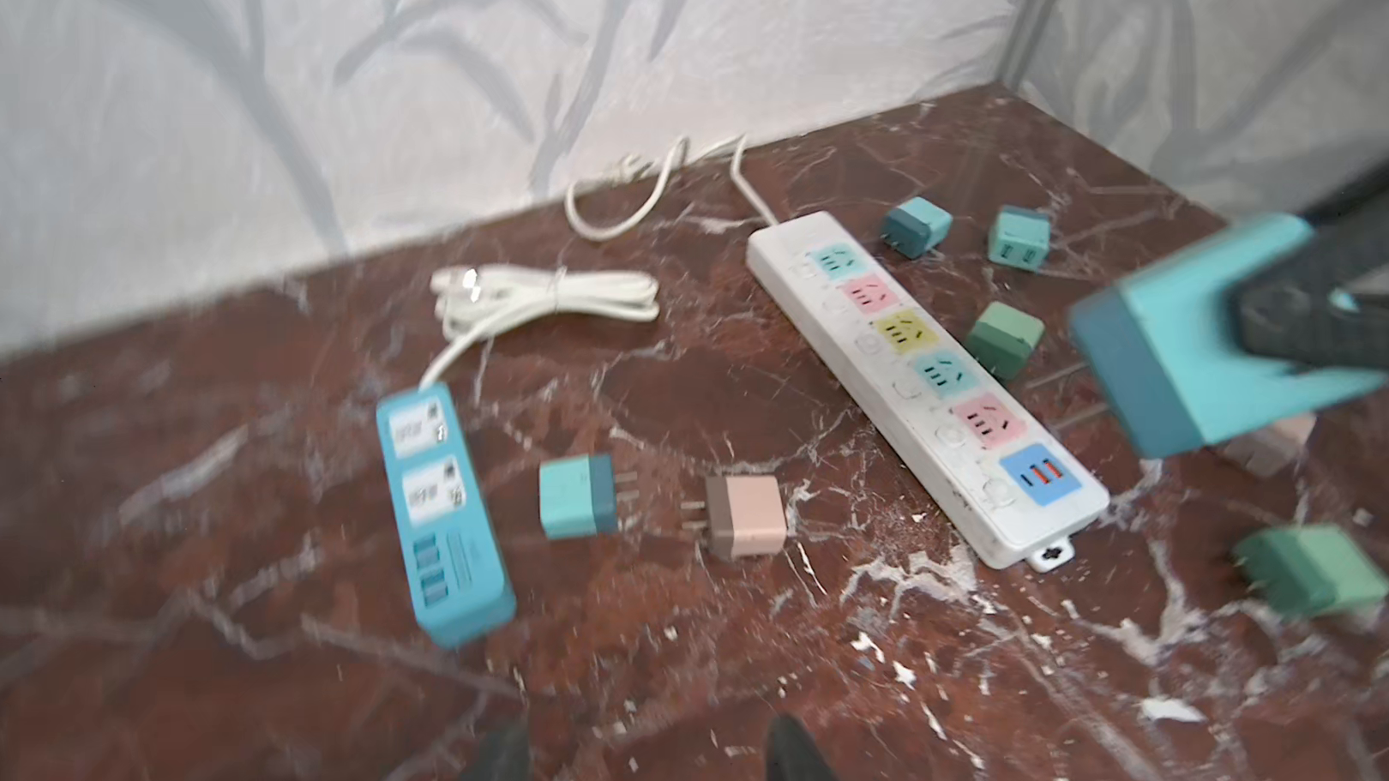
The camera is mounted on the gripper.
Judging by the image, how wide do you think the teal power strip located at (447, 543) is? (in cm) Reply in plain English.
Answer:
A grasp on the teal power strip located at (447, 543) requires a jaw opening of about 5.1 cm.
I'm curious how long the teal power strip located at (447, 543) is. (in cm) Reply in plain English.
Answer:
Judging from the image, the teal power strip located at (447, 543) is about 16.3 cm long.
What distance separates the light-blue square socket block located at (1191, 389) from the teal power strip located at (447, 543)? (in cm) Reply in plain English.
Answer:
Taking depth into account, the light-blue square socket block located at (1191, 389) and the teal power strip located at (447, 543) are 32.0 cm apart.
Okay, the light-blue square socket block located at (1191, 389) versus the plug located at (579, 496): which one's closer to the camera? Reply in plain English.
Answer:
In the depth comparison of the light-blue square socket block located at (1191, 389) and the plug located at (579, 496), the closer one is the light-blue square socket block.
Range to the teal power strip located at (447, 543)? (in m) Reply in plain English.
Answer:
The teal power strip located at (447, 543) is at a depth of 0.331 m.
